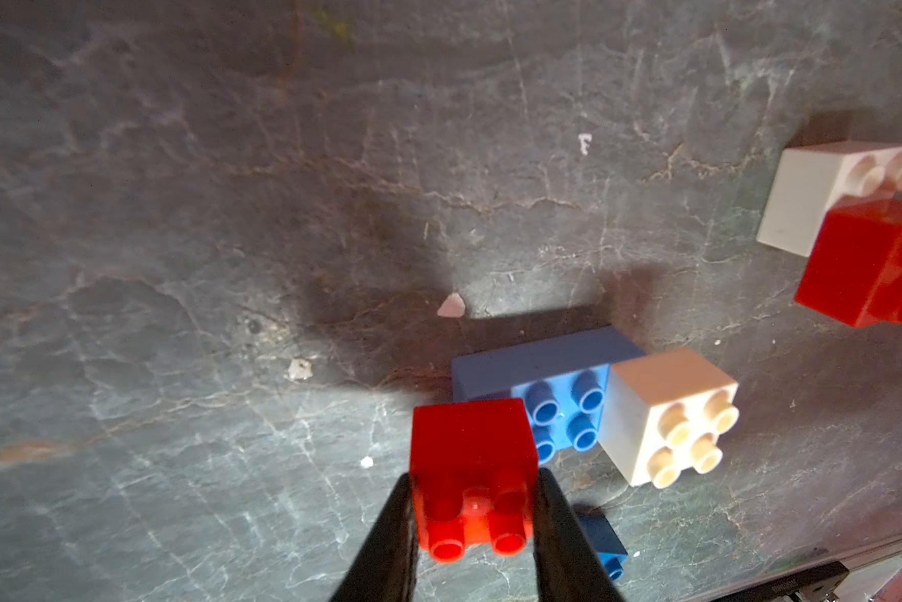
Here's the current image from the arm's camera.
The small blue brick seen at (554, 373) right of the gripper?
yep

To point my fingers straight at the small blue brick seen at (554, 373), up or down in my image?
up

